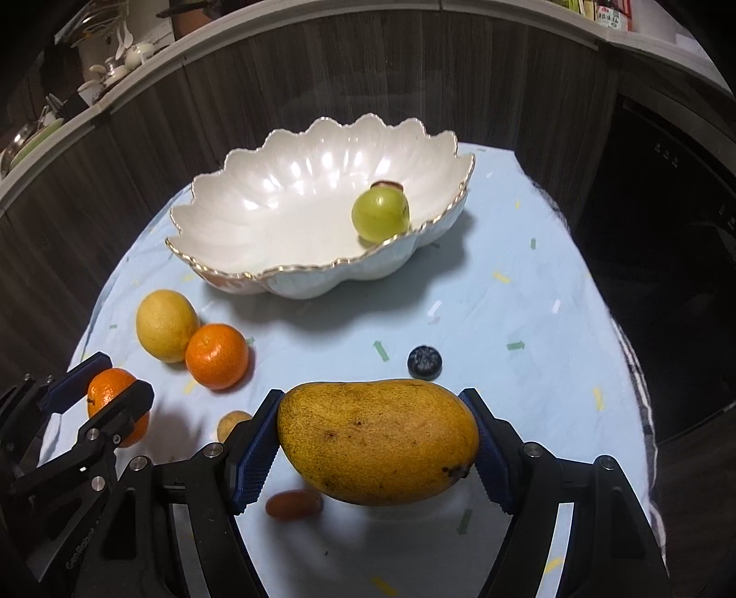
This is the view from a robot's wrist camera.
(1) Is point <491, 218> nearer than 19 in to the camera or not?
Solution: Yes
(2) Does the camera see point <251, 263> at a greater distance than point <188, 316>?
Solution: Yes
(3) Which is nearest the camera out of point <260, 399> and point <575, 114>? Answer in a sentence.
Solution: In this photo, of point <260, 399> and point <575, 114>, the one closer to the camera is point <260, 399>.
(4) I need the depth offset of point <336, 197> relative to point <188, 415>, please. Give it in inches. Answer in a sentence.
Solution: Along the optical axis, point <336, 197> is offset behind point <188, 415> by 5.1 in.
